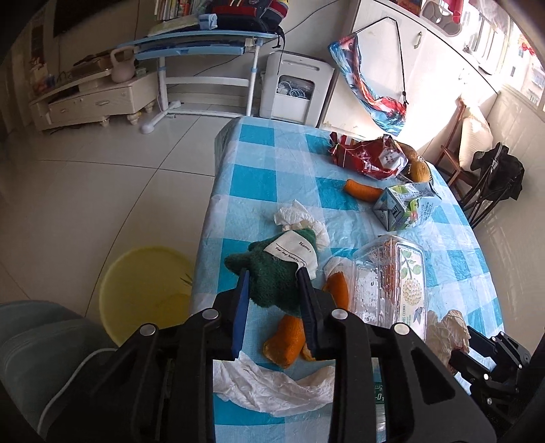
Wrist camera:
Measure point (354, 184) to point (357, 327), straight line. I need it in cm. 22.7 cm or so.
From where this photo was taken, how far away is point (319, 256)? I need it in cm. Approximately 20.7 cm.
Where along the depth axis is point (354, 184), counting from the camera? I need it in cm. It's roughly 25.9 cm from the lens.
